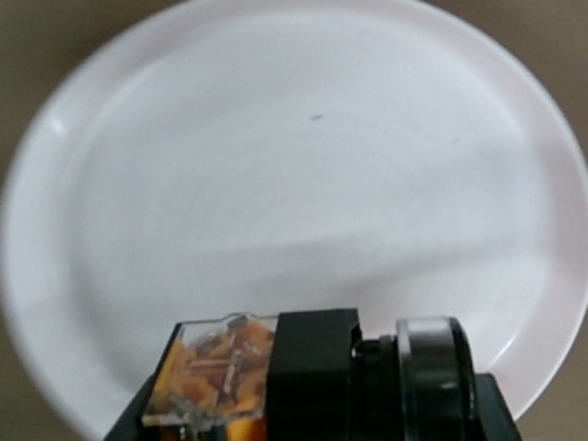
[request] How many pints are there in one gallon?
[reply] Eight pints.
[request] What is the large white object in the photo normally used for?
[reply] It is normally used for serving or holding food.
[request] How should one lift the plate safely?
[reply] Hold it level by the rim.
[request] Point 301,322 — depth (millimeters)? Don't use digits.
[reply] one hundred forty-five millimetres
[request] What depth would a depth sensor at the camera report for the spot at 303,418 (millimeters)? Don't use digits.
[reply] one hundred twenty-six millimetres
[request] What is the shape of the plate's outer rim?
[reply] The outer rim of the plate is round.
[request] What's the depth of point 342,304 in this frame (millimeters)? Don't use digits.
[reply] two hundred twenty-six millimetres
